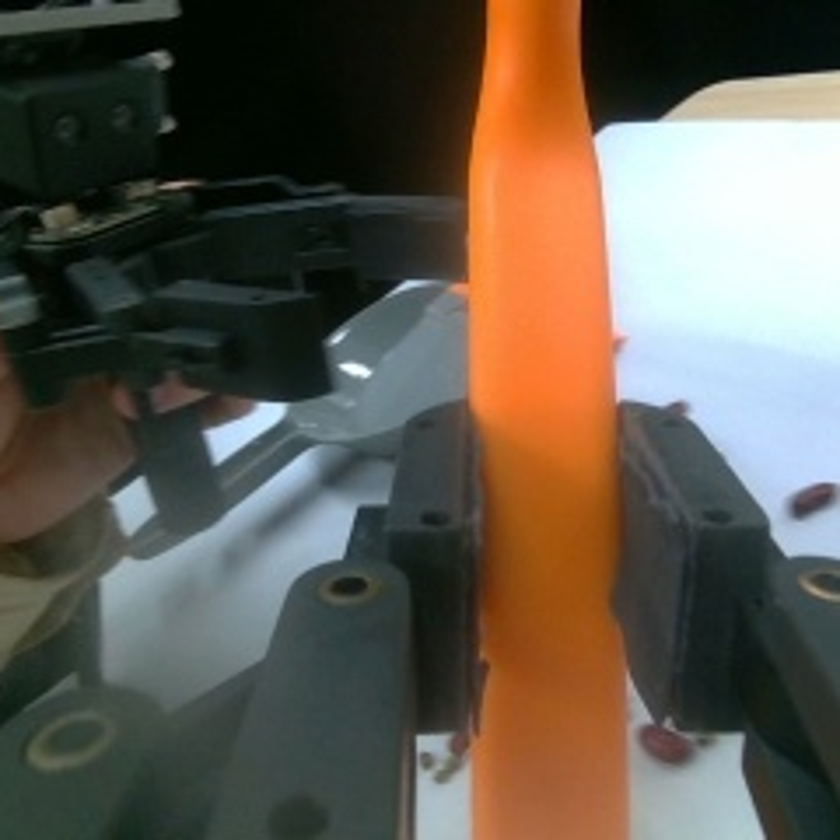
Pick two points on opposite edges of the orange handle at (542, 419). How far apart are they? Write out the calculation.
True size ~ 1.7 cm
Endpoints: (477, 420), (614, 419)
Size in pixels = sqrt((614 - 477)**2 + (420 - 419)**2) = 137 px
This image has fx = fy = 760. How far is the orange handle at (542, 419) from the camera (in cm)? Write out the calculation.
Depth = focal length * true size / size in pixels = 760 * 1.7 / 137 = 9.4 cm
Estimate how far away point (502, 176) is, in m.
0.097
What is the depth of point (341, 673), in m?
0.058
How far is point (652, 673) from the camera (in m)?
0.082
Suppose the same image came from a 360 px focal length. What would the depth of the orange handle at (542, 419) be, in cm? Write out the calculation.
Depth = focal length * true size / size in pixels = 360 * 1.7 / 137 = 4.5 cm
